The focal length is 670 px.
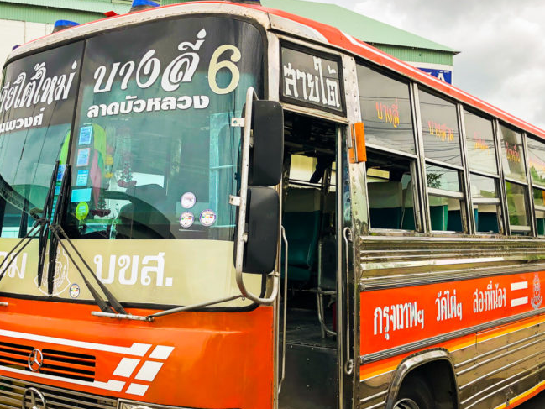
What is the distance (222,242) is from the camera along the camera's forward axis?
9.69ft

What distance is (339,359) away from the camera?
3.57 meters

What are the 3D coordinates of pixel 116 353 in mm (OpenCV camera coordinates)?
(-706, 676, 2960)

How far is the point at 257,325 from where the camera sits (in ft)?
9.75

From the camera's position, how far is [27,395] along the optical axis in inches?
128

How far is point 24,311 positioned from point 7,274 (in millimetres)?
263

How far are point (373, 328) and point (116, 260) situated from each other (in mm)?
1526

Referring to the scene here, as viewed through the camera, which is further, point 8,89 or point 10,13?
point 10,13

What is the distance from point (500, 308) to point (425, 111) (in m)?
1.91

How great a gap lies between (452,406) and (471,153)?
201 centimetres

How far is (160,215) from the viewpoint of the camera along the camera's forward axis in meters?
3.10

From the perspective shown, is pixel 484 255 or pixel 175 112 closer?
pixel 175 112

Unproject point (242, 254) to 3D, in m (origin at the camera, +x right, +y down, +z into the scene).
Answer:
(-0.12, 0.21, 2.73)

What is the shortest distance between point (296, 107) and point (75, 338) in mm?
1567

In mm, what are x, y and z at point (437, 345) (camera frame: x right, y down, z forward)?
(1097, 943, 4456)

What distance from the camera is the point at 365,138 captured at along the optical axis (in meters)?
3.89

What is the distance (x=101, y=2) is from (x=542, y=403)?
31.8m

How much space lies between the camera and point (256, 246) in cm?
274

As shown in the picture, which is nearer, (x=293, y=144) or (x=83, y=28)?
(x=83, y=28)

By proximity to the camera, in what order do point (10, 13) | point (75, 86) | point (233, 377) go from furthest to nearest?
point (10, 13), point (75, 86), point (233, 377)

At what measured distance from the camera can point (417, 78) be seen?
4730 mm

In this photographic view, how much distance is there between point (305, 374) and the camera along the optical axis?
3790 mm

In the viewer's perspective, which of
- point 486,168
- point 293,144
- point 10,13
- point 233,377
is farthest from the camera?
point 10,13
